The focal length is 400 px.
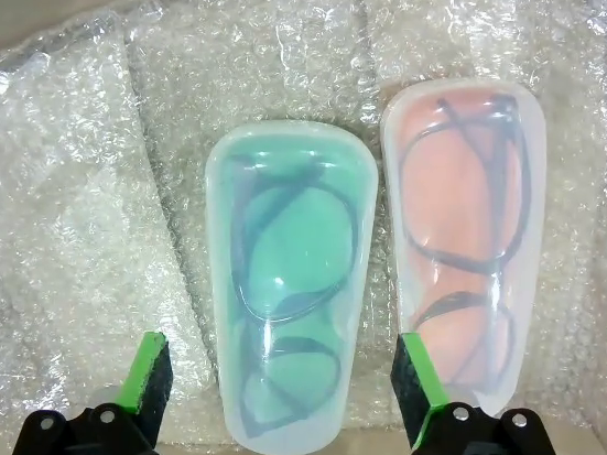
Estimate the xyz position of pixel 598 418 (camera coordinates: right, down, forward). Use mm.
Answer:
(170, 105, 161)

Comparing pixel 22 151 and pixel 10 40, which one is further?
pixel 22 151

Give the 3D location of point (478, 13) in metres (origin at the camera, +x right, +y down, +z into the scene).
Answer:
(0.067, -0.082, 0.125)

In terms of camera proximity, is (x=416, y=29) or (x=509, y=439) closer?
(x=509, y=439)

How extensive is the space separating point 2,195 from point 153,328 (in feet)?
0.34

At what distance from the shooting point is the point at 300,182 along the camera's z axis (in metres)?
0.15

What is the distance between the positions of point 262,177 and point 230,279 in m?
0.04

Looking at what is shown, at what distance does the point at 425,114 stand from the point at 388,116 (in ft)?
0.05

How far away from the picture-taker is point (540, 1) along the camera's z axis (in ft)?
0.39

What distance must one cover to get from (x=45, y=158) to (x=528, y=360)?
0.26m

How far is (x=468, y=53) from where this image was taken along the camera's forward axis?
133 mm

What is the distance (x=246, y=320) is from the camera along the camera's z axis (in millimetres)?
164

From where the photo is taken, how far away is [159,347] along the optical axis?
11.9 cm

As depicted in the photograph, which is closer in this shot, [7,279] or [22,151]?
[22,151]

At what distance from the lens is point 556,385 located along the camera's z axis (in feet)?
0.60

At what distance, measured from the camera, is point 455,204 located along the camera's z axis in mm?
149

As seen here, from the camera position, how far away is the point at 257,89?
14.2 centimetres

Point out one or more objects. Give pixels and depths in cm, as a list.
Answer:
- bubble wrap (67, 194): 15.5 cm
- sharp green case (290, 292): 15.9 cm
